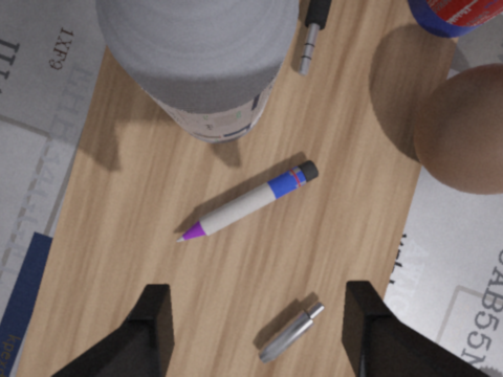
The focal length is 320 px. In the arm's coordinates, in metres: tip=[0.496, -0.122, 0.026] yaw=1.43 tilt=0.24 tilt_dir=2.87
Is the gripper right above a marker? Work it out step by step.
Marker: pixel (253, 200)
Going straight down, the gripper lands at: (247, 253)
Error right in the picture ≈ 0.003 m
Error up in the picture ≈ 0.034 m
Picture right, in the arm's axes = (cos(yaw), sin(yaw)) = (cos(1.43), sin(1.43)) = (0.140, 0.990)
Picture up, in the arm's axes = (-sin(yaw), cos(yaw)) = (-0.990, 0.140)
Move = error right × picture right + error up × picture up = 0.003 × (0.140, 0.990) + 0.034 × (-0.990, 0.140) = (-0.033, 0.008) m
Target = tip + move = (0.496, -0.122) + (-0.033, 0.008) = (0.463, -0.114) m
Distance to move = √((-0.033)² + 0.008²) = 0.034 m
Lined up (within 0.02 m)? 0.034 ≥ 0.02, so no
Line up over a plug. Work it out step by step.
Plug: pixel (289, 333)
Going straight down, the gripper lands at: (247, 253)
Error right in the picture ≈ 0.025 m
Error up in the picture ≈ -0.045 m
Picture right, in the arm's axes = (cos(yaw), sin(yaw)) = (cos(1.43), sin(1.43)) = (0.140, 0.990)
Picture up, in the arm's axes = (-sin(yaw), cos(yaw)) = (-0.990, 0.140)
Move = error right × picture right + error up × picture up = 0.025 × (0.140, 0.990) + (-0.045) × (-0.990, 0.140) = (0.048, 0.018) m
Target = tip + move = (0.496, -0.122) + (0.048, 0.018) = (0.544, -0.104) m
Distance to move = √(0.048² + 0.018²) = 0.051 m
Lined up before moving (within 0.02 m)? 0.051 ≥ 0.02, so no
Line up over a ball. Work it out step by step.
Ball: pixel (494, 129)
Going straight down, the gripper lands at: (247, 253)
Error right in the picture ≈ 0.105 m
Error up in the picture ≈ 0.066 m
Picture right, in the arm's axes = (cos(yaw), sin(yaw)) = (cos(1.43), sin(1.43)) = (0.140, 0.990)
Picture up, in the arm's axes = (-sin(yaw), cos(yaw)) = (-0.990, 0.140)
Move = error right × picture right + error up × picture up = 0.105 × (0.140, 0.990) + 0.066 × (-0.990, 0.140) = (-0.051, 0.113) m
Target = tip + move = (0.496, -0.122) + (-0.051, 0.113) = (0.445, -0.009) m
Distance to move = √((-0.051)² + 0.113²) = 0.124 m
Lined up before moving (within 0.02 m)? 0.124 ≥ 0.02, so no
